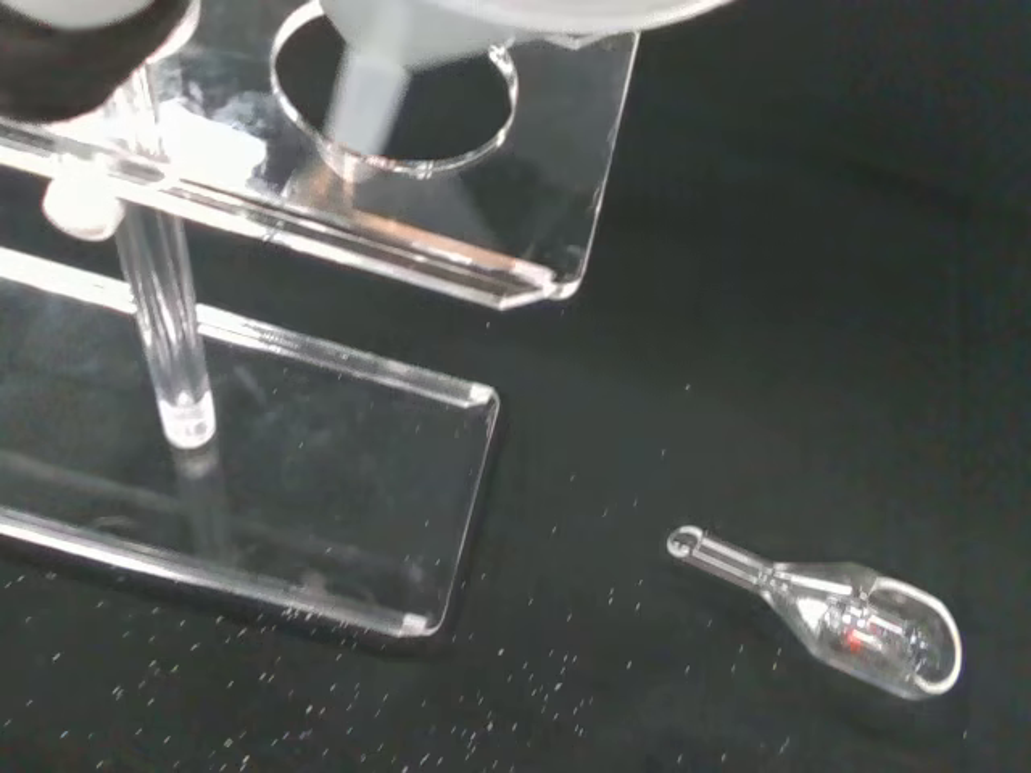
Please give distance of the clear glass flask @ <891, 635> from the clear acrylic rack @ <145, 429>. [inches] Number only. 10.5
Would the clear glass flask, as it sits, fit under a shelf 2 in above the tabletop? Yes.
